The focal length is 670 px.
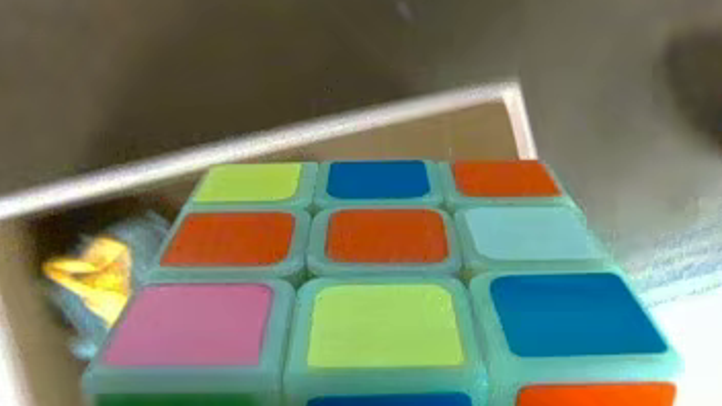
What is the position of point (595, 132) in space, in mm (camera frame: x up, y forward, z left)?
(35, 331, -118)

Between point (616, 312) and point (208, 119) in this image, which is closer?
point (616, 312)

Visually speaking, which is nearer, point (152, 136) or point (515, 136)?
point (515, 136)

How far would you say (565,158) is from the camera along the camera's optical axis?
0.329m

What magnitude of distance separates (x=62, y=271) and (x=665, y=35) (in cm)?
29.8

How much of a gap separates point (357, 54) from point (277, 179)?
0.230 meters

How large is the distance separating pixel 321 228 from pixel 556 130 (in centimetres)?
26.8

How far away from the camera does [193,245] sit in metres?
0.081

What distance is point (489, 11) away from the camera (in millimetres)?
326

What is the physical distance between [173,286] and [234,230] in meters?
0.014

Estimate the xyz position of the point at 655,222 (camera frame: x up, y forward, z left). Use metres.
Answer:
(-0.010, 0.334, -0.151)

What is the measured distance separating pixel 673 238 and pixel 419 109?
18.8 centimetres

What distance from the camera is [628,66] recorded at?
0.333 m

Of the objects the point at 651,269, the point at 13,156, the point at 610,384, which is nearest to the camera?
the point at 610,384

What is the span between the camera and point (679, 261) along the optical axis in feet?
1.101

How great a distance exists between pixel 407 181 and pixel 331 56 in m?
0.230

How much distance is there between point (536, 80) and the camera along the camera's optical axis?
328 mm

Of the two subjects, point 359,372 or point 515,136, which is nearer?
point 359,372

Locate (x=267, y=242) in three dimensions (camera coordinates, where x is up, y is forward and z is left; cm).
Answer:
(-0.5, 8.1, 1.1)

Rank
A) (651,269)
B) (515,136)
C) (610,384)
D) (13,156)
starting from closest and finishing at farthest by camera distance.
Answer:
(610,384)
(515,136)
(13,156)
(651,269)

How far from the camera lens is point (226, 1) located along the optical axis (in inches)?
12.34

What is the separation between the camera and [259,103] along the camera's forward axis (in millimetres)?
315

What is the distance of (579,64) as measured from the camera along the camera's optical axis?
0.330 metres
